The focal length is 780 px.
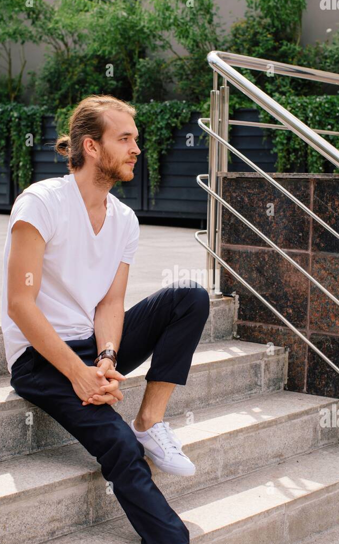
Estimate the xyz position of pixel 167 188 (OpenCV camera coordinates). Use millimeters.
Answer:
(-14, -759, 7135)

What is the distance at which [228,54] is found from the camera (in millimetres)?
3143

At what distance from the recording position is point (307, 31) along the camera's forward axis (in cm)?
706

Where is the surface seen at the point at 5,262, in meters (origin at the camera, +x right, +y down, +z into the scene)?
(-0.45, -0.03, 2.17)

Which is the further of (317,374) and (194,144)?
(194,144)

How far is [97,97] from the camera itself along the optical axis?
7.63 feet

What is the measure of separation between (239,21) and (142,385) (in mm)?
5283

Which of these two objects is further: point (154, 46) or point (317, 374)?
point (154, 46)

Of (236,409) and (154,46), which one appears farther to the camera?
(154,46)

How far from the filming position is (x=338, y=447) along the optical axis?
2985mm

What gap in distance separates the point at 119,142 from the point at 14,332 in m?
0.61

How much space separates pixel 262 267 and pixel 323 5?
175 inches

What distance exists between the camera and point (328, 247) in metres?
3.04

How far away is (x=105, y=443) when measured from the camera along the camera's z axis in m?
1.92

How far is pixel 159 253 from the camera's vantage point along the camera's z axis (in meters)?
5.14

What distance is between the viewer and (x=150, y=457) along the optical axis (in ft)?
7.31

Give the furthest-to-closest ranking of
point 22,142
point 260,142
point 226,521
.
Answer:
point 22,142, point 260,142, point 226,521

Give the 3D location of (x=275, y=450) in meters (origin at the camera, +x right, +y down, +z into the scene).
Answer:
(0.37, 0.63, 2.73)

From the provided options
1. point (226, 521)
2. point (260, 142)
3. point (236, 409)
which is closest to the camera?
point (226, 521)

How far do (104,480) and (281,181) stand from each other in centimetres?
152

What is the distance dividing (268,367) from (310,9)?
15.9 ft

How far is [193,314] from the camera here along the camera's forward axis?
225 cm

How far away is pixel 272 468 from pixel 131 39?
5575 mm
